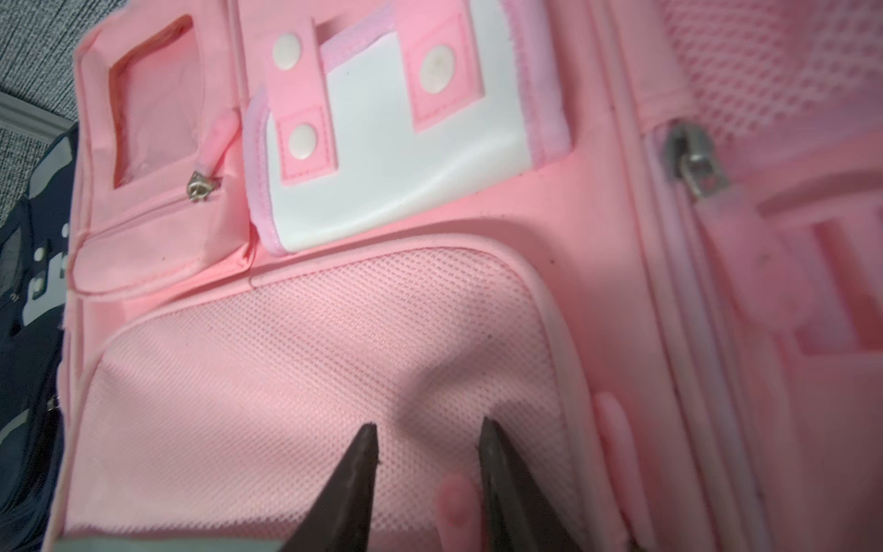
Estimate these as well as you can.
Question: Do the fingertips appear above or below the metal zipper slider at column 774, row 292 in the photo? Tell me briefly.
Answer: The fingertips appear below the metal zipper slider at column 774, row 292 in the photo.

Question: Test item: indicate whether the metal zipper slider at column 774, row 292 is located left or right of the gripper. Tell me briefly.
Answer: Going by the photo, right.

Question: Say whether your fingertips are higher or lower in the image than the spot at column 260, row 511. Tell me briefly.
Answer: In the image, the fingertips appear higher than the spot at column 260, row 511.

